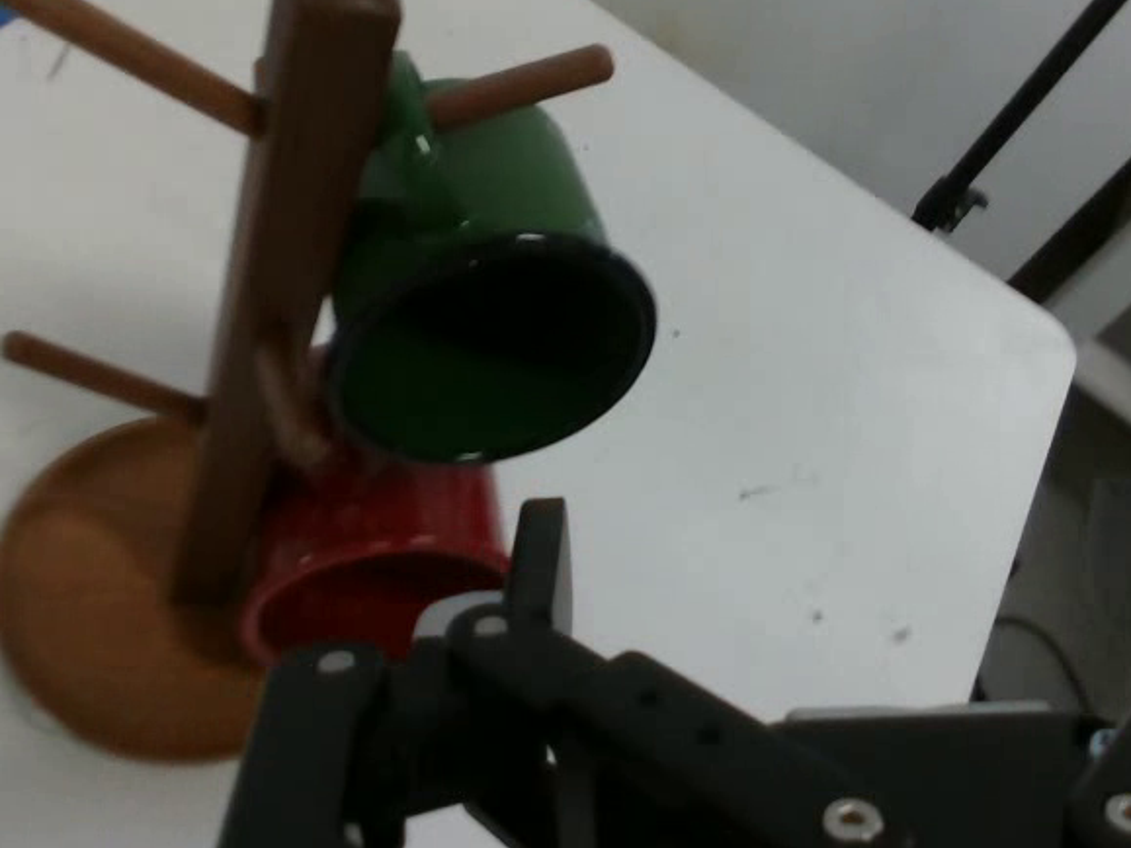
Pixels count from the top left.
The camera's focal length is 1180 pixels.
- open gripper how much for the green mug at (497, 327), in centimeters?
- 8.2 cm.
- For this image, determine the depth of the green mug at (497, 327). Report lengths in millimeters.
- 350 mm.
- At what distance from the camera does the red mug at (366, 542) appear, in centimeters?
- 36.8 cm.
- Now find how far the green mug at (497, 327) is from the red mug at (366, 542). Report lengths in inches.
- 3.2 in.
